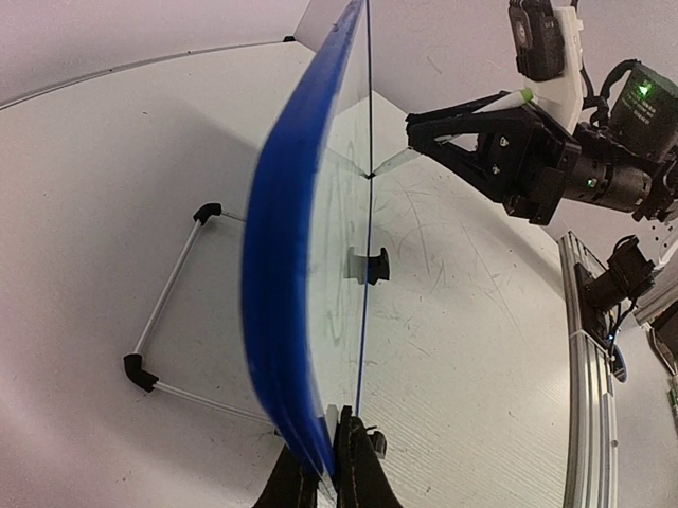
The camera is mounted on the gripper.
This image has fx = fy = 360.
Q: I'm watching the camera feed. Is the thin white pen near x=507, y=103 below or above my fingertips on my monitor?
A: above
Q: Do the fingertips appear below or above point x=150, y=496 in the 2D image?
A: above
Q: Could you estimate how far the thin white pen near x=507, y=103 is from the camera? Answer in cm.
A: 21.1 centimeters
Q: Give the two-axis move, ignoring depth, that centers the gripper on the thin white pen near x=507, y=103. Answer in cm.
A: 12.0 centimeters to the right, 8.5 centimeters up
